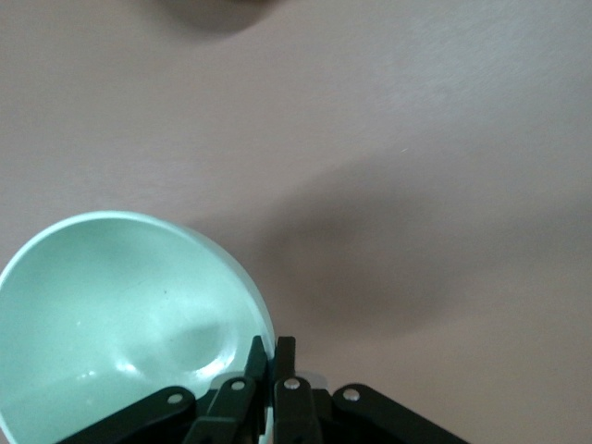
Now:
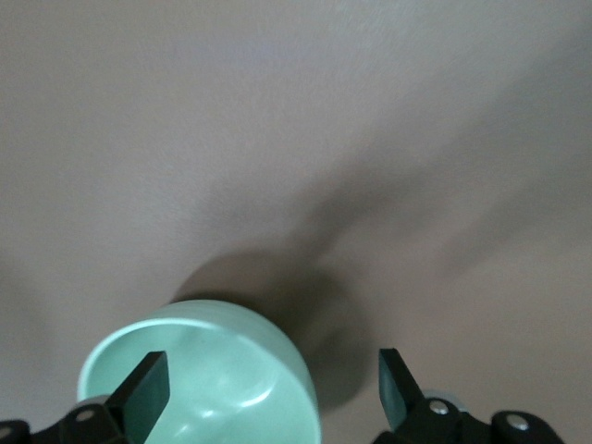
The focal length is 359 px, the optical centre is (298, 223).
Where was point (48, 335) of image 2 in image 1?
out of view
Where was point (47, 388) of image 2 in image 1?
out of view
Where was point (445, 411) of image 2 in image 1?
on the gripper
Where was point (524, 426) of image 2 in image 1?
on the gripper
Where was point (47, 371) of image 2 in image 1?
out of view
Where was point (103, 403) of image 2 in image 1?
on the gripper
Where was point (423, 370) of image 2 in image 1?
out of view
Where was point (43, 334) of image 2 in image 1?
out of view
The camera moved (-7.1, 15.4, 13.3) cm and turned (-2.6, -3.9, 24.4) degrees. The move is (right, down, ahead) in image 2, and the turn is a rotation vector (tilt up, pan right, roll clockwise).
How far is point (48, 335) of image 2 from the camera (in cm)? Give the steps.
Match in image 1: out of view, so can't triangulate
Estimated depth ≈ 26.3 cm
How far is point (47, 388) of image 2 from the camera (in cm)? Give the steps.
Match in image 1: out of view, so can't triangulate
Estimated depth ≈ 28.0 cm
